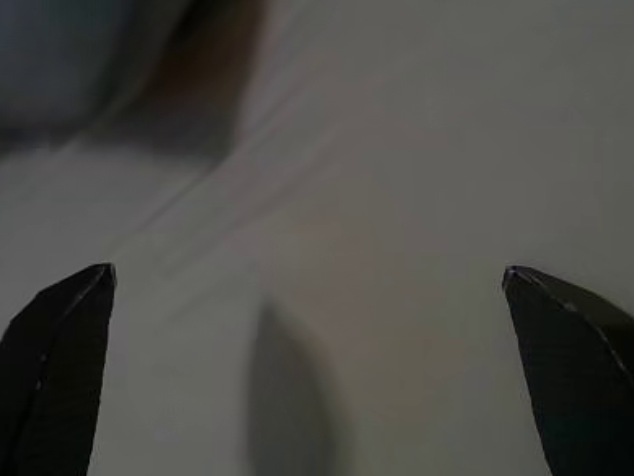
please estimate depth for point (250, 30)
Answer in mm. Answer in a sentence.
In camera coordinates, point (250, 30) has a depth of 233 mm.
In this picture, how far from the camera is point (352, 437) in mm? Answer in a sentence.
The distance from the camera to point (352, 437) is 128 mm.
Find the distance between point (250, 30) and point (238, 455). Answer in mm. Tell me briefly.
Straight-line distance, point (250, 30) to point (238, 455): 150 mm.
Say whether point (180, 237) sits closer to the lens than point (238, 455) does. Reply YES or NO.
NO
